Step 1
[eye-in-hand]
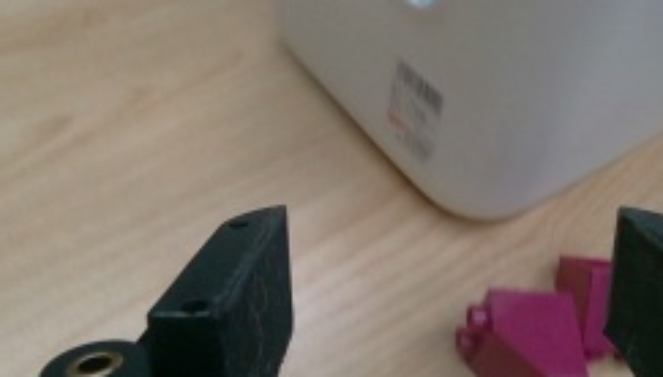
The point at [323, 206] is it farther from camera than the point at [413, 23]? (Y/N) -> Y
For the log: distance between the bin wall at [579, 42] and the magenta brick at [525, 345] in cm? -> 9.1
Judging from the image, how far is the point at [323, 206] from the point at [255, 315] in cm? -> 16.1
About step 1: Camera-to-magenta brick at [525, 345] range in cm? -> 17.6
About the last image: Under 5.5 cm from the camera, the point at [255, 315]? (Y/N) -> N
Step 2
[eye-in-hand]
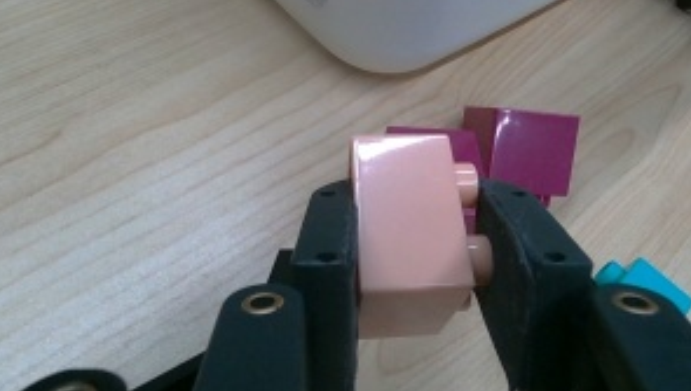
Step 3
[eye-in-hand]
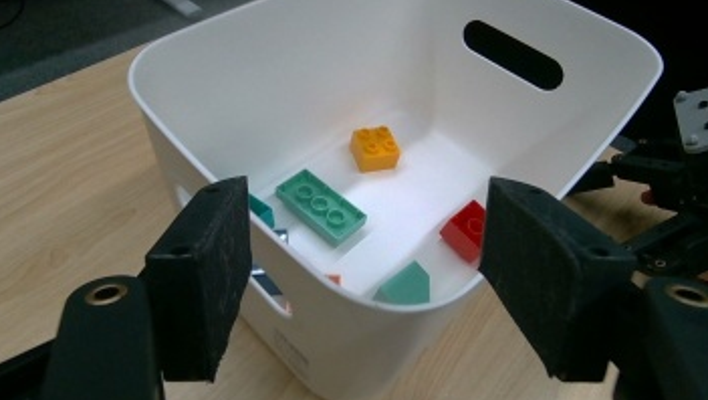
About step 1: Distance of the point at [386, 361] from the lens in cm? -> 20.3
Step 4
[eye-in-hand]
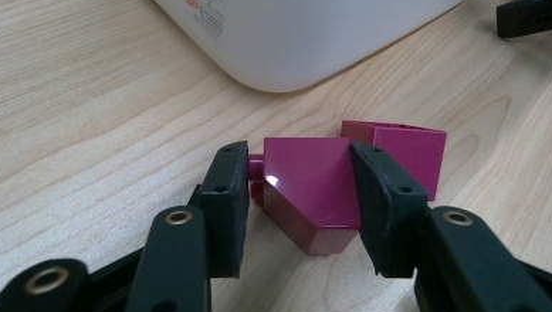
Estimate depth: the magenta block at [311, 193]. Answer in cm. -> 8.4
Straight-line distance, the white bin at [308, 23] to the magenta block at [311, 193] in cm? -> 6.4
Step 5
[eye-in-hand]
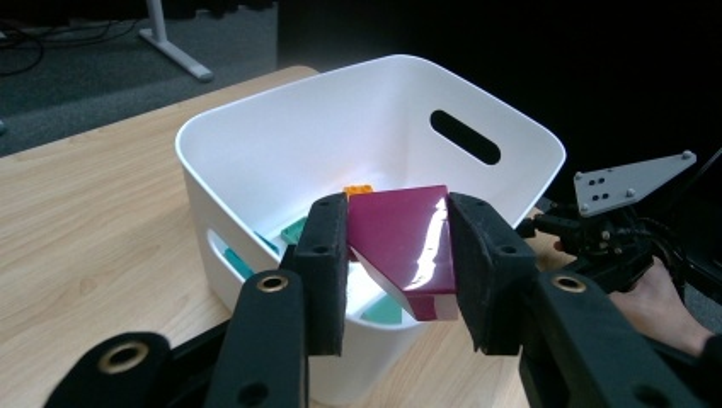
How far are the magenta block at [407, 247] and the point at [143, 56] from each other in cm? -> 195.1
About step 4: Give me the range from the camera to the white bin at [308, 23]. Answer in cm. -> 11.1
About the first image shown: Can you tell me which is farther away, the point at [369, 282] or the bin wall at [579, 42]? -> point at [369, 282]
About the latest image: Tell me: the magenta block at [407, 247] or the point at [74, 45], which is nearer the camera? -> magenta block at [407, 247]
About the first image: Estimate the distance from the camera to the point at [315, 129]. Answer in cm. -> 27.2
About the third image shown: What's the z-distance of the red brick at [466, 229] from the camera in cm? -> 31.2
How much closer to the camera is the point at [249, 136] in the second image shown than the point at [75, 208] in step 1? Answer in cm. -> 4.9
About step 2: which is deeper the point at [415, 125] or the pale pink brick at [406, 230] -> point at [415, 125]
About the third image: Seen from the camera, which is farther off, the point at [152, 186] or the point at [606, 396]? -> point at [152, 186]
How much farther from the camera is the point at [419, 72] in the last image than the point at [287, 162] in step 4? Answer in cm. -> 27.1
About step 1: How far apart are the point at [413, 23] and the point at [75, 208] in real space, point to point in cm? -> 14.5
